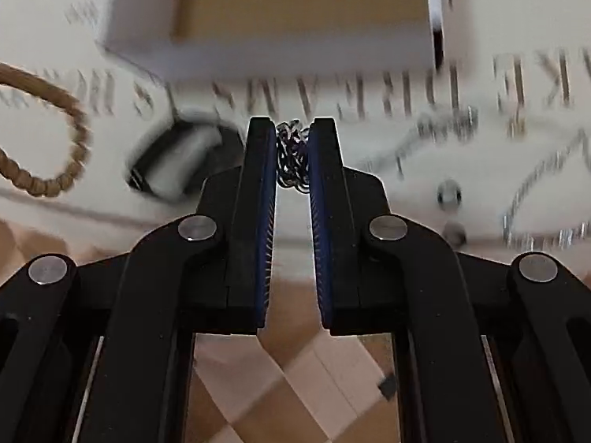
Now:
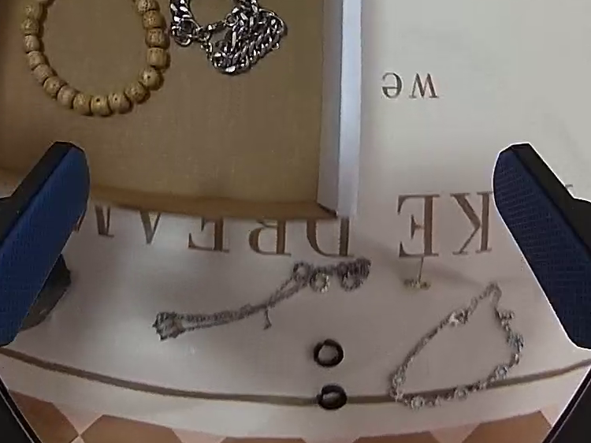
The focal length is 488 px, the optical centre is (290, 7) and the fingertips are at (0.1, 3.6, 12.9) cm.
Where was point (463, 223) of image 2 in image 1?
[547, 80]
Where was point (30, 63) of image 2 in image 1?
[212, 1]
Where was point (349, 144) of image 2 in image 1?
out of view
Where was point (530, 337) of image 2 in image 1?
out of view
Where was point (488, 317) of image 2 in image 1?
[580, 162]
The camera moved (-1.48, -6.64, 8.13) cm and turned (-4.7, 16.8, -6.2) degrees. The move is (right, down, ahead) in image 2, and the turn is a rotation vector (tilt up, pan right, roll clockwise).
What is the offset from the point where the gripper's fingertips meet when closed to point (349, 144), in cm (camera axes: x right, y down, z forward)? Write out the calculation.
In image 1: out of view, so can't triangulate
Depth ≈ 13.7 cm
Right of the camera ≈ 1.7 cm
Down from the camera ≈ 4.0 cm
From the fingertips = (right, down, depth) - fingertips = (1.7, 4.0, 13.7) - (0.1, 3.6, 12.9) = (1.6, 0.4, 0.8) cm
Between the fingers? maybe
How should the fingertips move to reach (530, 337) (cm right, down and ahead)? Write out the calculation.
In image 1: out of view, so can't triangulate
Depth ≈ 17.2 cm
Right of the camera ≈ 11.5 cm
Down from the camera ≈ 15.8 cm
From the fingertips = (right, down, depth) - fingertips = (11.5, 15.8, 17.2) - (0.1, 3.6, 12.9) = (11.4, 12.2, 4.3) cm
Between the fingers? no
